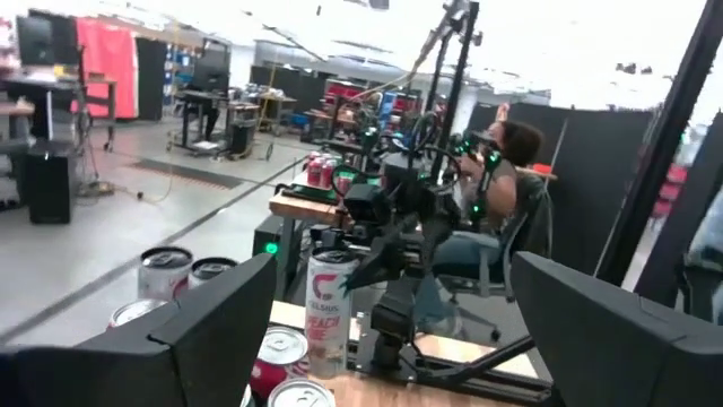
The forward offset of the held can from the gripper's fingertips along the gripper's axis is 0.27 metres.
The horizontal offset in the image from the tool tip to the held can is 0.05 metres to the left.
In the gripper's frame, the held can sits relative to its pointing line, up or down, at 0.21 metres down.
